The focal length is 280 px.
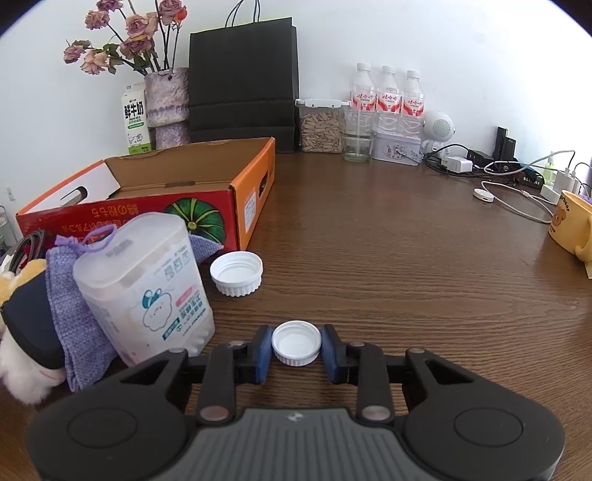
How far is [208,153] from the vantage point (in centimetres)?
38.9

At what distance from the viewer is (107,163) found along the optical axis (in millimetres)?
394

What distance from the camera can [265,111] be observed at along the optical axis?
531 mm

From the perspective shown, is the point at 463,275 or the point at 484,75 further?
the point at 484,75

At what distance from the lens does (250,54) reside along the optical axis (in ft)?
1.50

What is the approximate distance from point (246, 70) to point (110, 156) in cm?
59.0

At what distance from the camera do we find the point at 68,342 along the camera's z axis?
0.331 feet

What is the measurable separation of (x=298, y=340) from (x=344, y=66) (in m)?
0.66

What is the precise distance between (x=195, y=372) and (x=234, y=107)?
605 mm

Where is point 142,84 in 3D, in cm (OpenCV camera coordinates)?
(-41.3, -49.1, 53.0)

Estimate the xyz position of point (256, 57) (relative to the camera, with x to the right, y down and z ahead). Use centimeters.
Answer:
(-8.6, -45.2, 46.0)

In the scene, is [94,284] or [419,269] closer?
[94,284]

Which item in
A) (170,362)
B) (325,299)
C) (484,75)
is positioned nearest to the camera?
(170,362)

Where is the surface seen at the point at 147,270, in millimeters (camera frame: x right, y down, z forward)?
(-66, 1, 110)

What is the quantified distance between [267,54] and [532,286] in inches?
24.11

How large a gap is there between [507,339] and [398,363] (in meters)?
0.14

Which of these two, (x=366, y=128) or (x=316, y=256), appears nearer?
(x=316, y=256)

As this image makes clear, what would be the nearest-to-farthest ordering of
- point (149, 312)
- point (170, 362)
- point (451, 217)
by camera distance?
point (170, 362) → point (149, 312) → point (451, 217)

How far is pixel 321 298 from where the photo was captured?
8.03 inches

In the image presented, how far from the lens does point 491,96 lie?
49.2 cm

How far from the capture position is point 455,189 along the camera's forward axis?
0.41 meters

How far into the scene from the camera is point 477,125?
552mm

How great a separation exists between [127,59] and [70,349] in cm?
72.9
